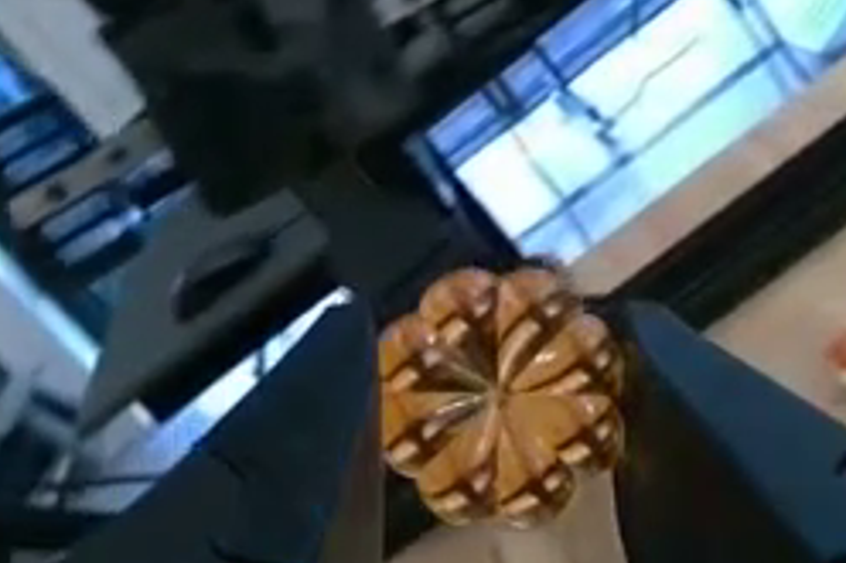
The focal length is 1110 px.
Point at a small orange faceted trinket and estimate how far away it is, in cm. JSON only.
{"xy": [496, 390], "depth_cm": 9.8}
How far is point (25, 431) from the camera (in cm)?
235.0
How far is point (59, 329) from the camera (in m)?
3.690
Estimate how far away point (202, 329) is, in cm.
109.3
